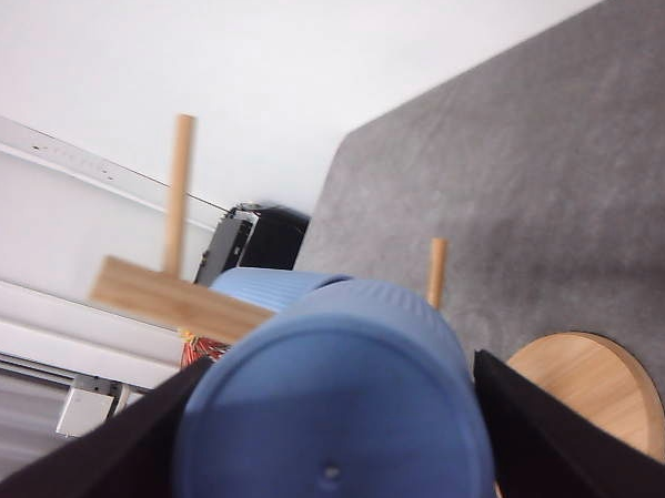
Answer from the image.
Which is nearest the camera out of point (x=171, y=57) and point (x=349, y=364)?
Should be point (x=349, y=364).
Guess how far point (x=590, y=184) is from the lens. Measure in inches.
About 17.3 inches.
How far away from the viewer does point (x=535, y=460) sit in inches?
It's roughly 3.5 inches from the lens.
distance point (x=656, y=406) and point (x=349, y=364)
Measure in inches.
The distance is about 12.8 inches.
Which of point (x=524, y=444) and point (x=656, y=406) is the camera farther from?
Probably point (x=656, y=406).
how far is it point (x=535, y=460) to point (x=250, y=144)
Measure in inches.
About 50.6 inches apart.
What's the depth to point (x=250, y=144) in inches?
51.7 inches, roughly.
